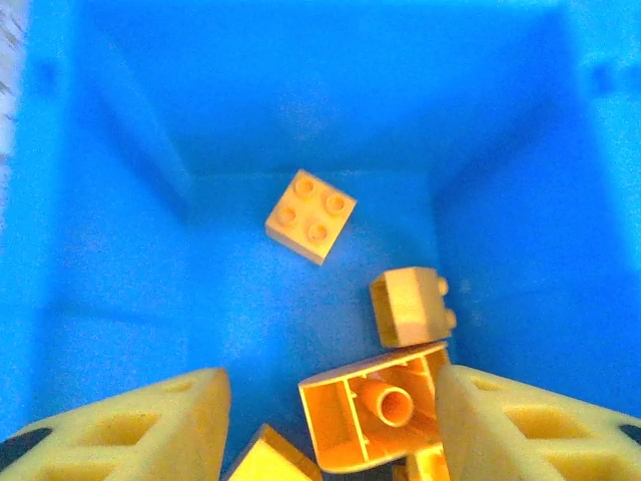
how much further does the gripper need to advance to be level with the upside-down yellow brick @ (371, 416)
41 mm.
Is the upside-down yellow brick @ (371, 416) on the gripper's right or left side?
Right.
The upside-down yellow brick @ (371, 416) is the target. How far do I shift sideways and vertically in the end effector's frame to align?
Right by 16 mm, down by 58 mm.
